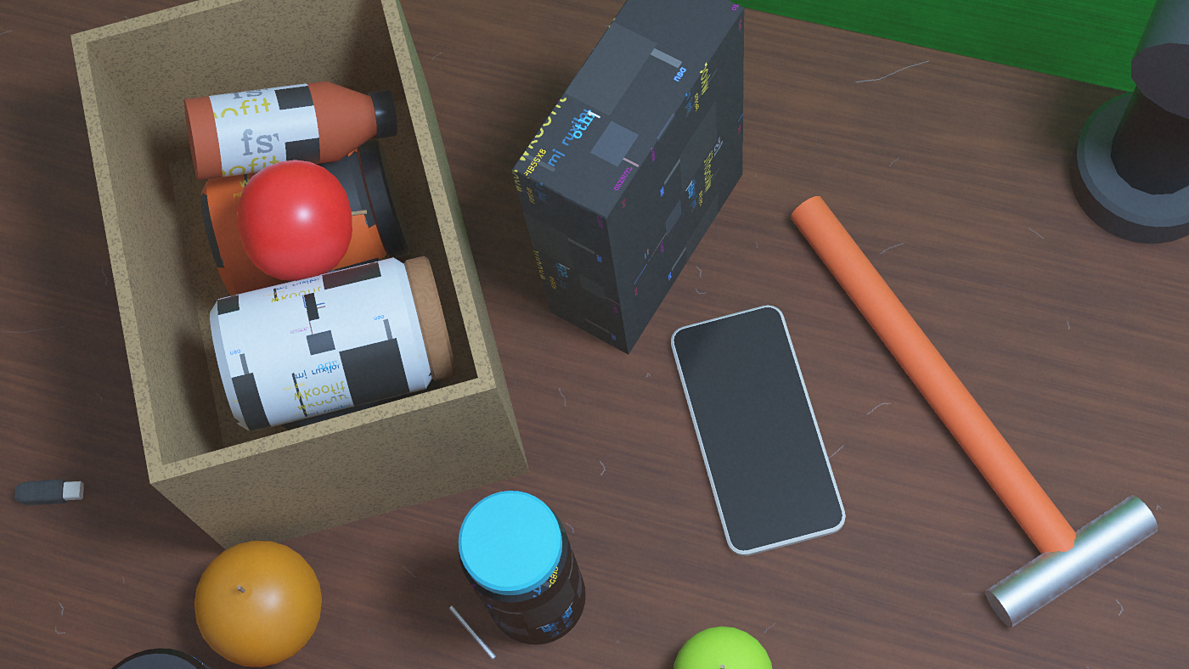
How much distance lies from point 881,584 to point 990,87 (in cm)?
36.1

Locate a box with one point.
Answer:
[635,163]

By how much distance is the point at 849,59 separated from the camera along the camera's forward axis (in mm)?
1218

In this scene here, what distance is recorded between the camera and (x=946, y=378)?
1.103m

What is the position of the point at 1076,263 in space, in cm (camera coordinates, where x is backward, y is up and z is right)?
(-115.1, 4.7, 32.0)

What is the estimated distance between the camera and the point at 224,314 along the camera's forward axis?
1.003 m

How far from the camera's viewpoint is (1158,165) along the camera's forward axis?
3.580ft

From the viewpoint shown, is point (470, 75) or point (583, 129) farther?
point (470, 75)

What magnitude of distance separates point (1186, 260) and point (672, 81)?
0.399m

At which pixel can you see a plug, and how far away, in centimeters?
(48, 491), 113.6 centimeters

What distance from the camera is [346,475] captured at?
40.88 inches

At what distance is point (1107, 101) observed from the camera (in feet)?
3.795

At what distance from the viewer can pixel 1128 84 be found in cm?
150.4

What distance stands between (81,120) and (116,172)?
8.41 inches

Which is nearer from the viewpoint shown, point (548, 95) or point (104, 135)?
point (104, 135)

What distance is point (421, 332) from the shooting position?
1008mm

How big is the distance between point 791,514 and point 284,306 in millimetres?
344

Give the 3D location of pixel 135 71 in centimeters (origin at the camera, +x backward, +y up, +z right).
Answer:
(-111.3, 16.9, -29.5)
